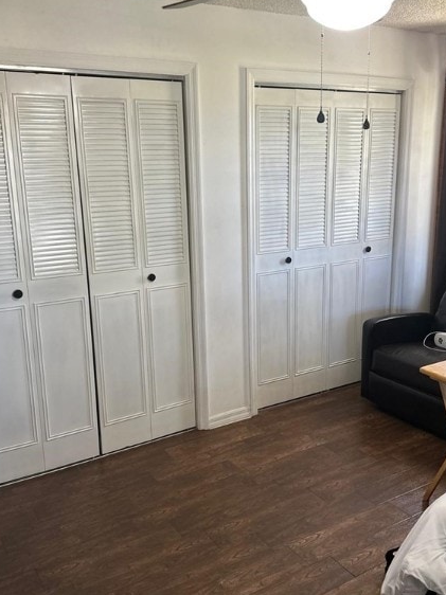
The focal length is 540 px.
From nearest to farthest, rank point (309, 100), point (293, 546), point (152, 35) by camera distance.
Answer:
point (293, 546), point (152, 35), point (309, 100)

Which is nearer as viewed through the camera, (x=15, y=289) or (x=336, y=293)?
(x=15, y=289)

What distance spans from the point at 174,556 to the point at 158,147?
213 centimetres

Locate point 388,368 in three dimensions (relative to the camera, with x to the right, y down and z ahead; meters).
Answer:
(1.09, 0.47, 3.59)

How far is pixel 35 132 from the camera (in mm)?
2745

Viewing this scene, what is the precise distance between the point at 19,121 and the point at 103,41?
60 centimetres

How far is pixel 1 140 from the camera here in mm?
2665

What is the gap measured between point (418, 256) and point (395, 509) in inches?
88.4

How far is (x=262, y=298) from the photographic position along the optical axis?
3657mm

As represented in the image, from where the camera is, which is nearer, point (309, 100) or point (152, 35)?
point (152, 35)

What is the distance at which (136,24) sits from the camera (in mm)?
2865

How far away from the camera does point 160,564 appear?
92.3 inches

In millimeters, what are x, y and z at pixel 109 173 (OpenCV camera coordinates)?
(-627, -689, 2982)

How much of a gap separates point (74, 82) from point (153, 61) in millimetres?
443

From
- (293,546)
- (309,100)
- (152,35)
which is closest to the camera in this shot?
(293,546)

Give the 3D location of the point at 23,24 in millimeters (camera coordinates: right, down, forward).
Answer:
(-963, -1318, 2593)

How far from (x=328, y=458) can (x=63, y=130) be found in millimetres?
2336

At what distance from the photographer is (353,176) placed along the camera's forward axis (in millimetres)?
3859

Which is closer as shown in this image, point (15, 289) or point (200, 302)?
point (15, 289)

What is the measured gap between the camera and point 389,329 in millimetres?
3744

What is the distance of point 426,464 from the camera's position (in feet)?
10.1

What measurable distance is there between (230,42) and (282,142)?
0.69 m

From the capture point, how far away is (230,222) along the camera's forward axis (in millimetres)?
3367
